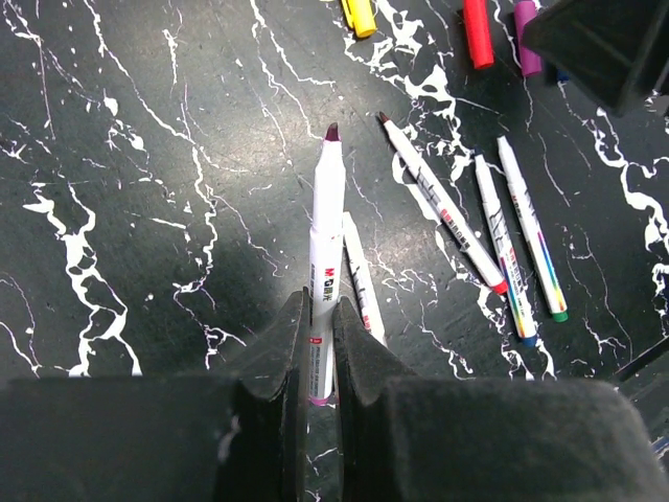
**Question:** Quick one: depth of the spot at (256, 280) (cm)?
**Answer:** 23.2 cm

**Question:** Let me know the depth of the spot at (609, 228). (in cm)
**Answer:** 28.2 cm

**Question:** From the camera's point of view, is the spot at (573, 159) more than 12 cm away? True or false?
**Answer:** true

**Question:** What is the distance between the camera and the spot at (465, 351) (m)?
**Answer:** 0.265 m

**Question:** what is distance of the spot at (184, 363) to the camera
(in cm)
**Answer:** 22.7 cm

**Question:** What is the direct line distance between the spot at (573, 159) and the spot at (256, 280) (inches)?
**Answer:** 8.7 in

